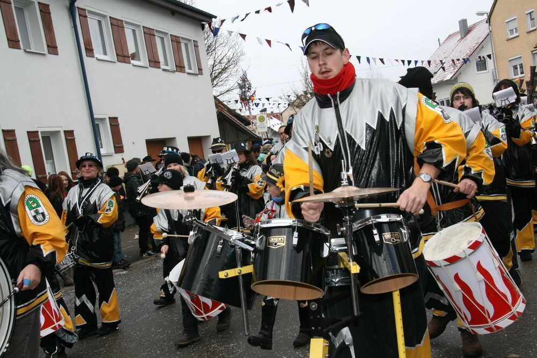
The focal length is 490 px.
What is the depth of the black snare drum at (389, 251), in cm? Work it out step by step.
Edge pixels: (371, 209), (371, 294)
True size ~ 38.8 cm
Size in the image = 294 - 209 = 85 px
Depth = focal length * true size / size in the image = 490 * 38.8 / 85 = 223.7 cm
